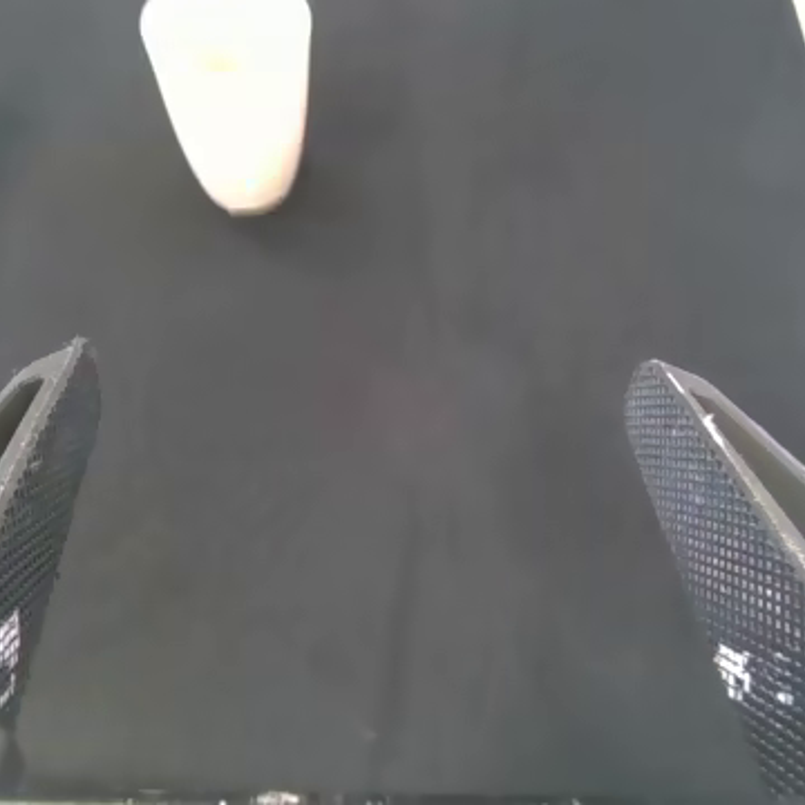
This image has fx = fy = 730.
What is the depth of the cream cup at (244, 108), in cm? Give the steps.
True span ~ 7.0 cm
Edges: (166, 108), (307, 108)
Apparent span = 307 - 166 = 141 px
Depth = focal length * true span / apparent span = 730 * 7.0 / 141 = 36.2 cm
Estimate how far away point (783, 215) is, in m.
0.404
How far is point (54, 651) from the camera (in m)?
0.313
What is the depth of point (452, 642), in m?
0.309
